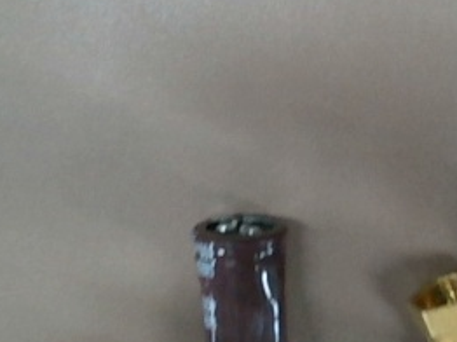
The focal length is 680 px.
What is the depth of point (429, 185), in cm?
22.0
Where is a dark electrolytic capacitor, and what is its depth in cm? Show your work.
Position in the image: (243, 316)
Opposite edges: (203, 321), (286, 319)
Span in pixels = √((286 − 203)² + (321 − 319)²) = 83 px
Real span ≈ 2.6 cm
Depth = focal length × real span / span in pixels = 680 × 2.6 / 83 = 21.3 cm
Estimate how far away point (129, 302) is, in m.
0.232
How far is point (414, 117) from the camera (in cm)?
21.6
